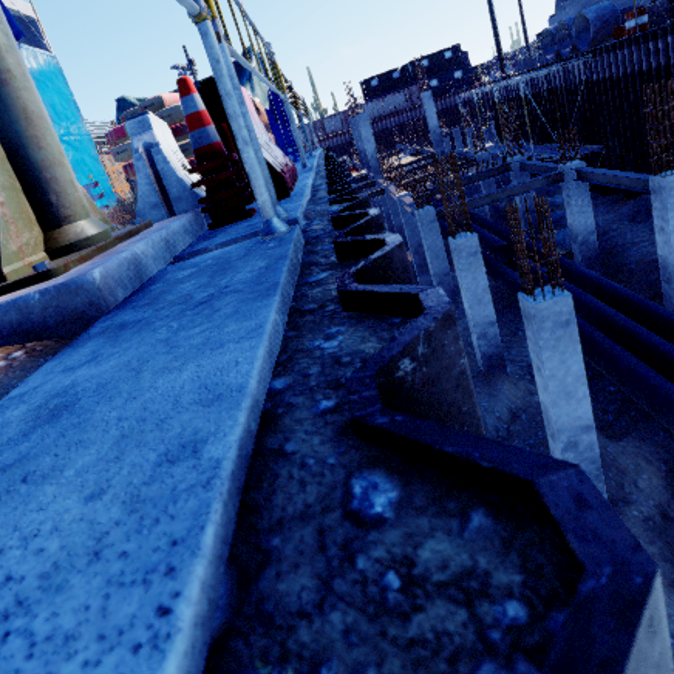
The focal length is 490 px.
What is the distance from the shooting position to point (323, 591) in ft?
1.37

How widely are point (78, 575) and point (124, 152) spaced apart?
5.78 meters

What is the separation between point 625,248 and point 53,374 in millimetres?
21027

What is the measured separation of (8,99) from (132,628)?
7.41 feet

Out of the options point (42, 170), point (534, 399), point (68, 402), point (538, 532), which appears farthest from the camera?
point (534, 399)

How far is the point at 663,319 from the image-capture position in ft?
40.6

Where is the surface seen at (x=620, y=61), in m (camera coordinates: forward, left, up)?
(19.93, -10.97, 10.90)

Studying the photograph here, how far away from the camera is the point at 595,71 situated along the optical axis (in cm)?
2181

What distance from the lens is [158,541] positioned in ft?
1.49

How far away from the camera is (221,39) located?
192 centimetres

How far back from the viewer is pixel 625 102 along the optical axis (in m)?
20.6

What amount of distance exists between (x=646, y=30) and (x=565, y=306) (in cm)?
1790

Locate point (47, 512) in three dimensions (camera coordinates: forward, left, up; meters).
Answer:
(0.55, 0.33, -0.20)

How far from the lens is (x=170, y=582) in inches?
16.1

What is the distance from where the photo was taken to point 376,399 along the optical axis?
605 millimetres

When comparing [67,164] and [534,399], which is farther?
[534,399]

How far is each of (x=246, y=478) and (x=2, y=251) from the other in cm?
174

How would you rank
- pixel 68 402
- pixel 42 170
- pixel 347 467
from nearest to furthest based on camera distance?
pixel 347 467
pixel 68 402
pixel 42 170

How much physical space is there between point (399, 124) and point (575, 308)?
163ft

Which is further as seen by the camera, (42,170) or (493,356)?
(493,356)

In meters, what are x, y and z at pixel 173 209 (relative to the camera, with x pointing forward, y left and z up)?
(3.28, 1.15, 0.90)

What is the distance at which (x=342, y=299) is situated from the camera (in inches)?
41.2

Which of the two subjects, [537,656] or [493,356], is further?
[493,356]
